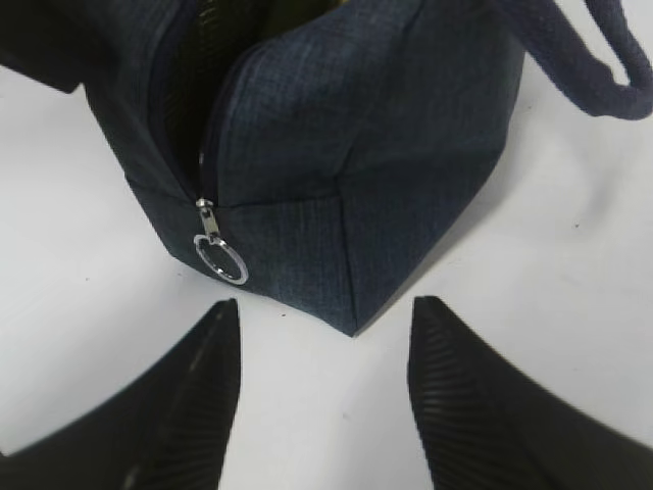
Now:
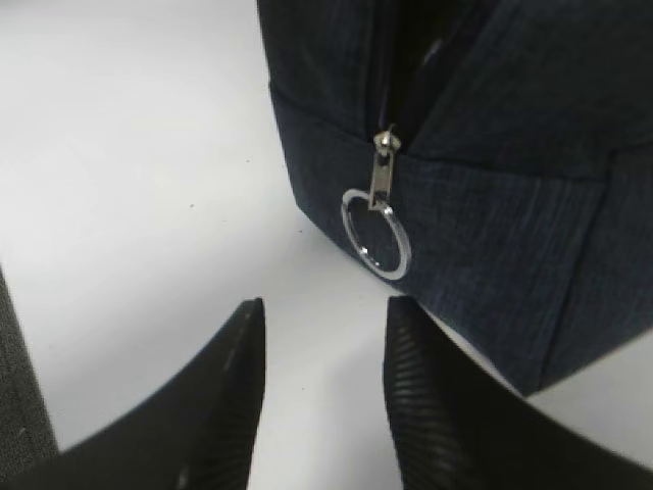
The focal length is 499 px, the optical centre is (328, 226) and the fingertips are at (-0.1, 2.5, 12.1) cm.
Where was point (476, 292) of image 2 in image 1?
[295, 277]
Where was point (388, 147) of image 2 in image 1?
[205, 206]
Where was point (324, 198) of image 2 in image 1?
[184, 244]
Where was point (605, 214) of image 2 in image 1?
[347, 213]
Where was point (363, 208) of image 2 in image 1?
[208, 244]
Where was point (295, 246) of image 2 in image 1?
[178, 284]
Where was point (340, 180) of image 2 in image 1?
[188, 230]
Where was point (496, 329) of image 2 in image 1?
[315, 297]
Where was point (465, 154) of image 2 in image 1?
[253, 198]
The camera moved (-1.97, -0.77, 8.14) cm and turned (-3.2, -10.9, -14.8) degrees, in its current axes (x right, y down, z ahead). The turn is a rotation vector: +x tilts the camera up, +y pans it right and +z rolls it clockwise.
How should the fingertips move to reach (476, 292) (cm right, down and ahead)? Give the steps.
Same point in image 1: (295, 277)
Lens distortion: small
With the camera's turn undone = (295, 277) rotated by (3.2, 10.9, 14.8) degrees = (381, 251)
Disparity in x = 381 - 476 = -95 px
Pixels from centre = 381 - 328 = 53 px
Depth = (focal length · move right - pixels from centre · move ahead) / disparity = (499 · (-1.97) - 53 · 8.14) / (-95) = (-983.03 - 431.42) / (-95) = -1414.45 / (-95) = 14.9 cm
Right of the camera = (x - centre x) · depth / focal length = (476 - 328) · 14.9 / 499 = 4.4 cm
Down from the camera = (y - centre y) · depth / focal length = (292 - 226) · 14.9 / 499 = 2.0 cm
From the fingertips = (right, down, depth) - fingertips = (4.4, 2.0, 14.9) - (-0.1, 2.5, 12.1) = (4.5, -0.5, 2.8) cm
Between the fingers? no
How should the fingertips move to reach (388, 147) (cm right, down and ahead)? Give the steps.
Same point in image 1: (205, 206)
Lens distortion: small
With the camera's turn undone = (205, 206) rotated by (3.2, 10.9, 14.8) degrees = (313, 161)
Disparity in x = 313 - 388 = -75 px
Pixels from centre = 313 - 328 = -15 px
Depth = (focal length · move right - pixels from centre · move ahead) / disparity = (499 · (-1.97) - (-15) · 8.14) / (-75) = (-983.03 - (-122.1)) / (-75) = -860.93 / (-75) = 11.5 cm
Right of the camera = (x - centre x) · depth / focal length = (388 - 328) · 11.5 / 499 = 1.4 cm
Down from the camera = (y - centre y) · depth / focal length = (147 - 226) · 11.5 / 499 = -1.8 cm
From the fingertips = (right, down, depth) - fingertips = (1.4, -1.8, 11.5) - (-0.1, 2.5, 12.1) = (1.5, -4.3, -0.6) cm
Between the fingers? no
